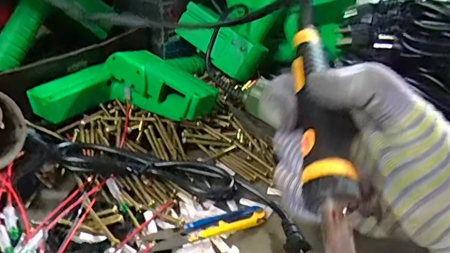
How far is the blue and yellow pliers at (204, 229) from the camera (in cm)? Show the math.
Edges: (144, 240), (262, 208)
Physical size across the view ≈ 9.5 cm
Apparent size = √((262 - 144)² + (240 - 208)²) = 122 px
Focal length ≈ 390 px
Depth = focal length × physical size / apparent size = 390 × 9.5 / 122 = 30.4 cm
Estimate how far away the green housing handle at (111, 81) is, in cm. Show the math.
Edges: (26, 95), (218, 92)
Physical size across the view ≈ 20.3 cm
Apparent size = √((218 - 26)² + (95 - 92)²) = 192 px
Depth = focal length × physical size / apparent size = 390 × 20.3 / 192 = 41.2 cm
